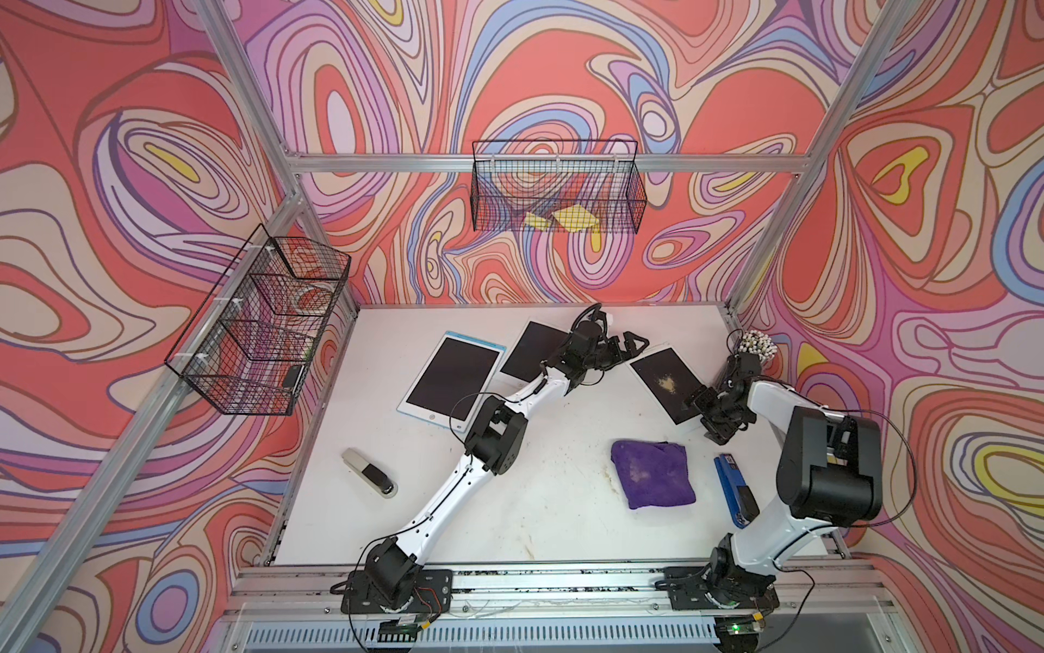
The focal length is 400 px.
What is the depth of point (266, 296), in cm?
80.5
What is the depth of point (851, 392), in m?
0.814
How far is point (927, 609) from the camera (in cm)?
67.5
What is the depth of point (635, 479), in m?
0.846
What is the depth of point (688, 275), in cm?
119.9
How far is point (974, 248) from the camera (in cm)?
59.1
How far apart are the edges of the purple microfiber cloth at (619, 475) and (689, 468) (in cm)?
15.1
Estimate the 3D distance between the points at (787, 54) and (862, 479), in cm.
79.6
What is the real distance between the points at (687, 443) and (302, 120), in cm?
111.8
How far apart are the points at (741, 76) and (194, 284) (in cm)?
109.5
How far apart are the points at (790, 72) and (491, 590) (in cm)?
118.1
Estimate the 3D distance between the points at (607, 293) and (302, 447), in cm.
94.0
